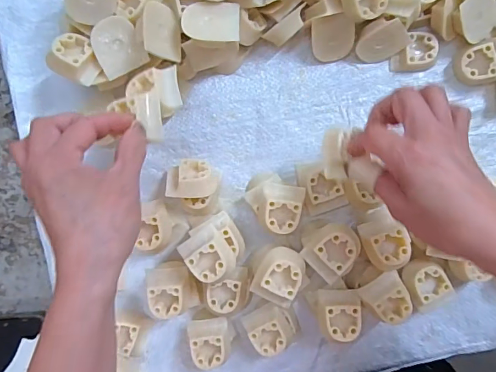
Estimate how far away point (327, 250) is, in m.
0.342
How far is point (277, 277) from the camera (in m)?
0.343
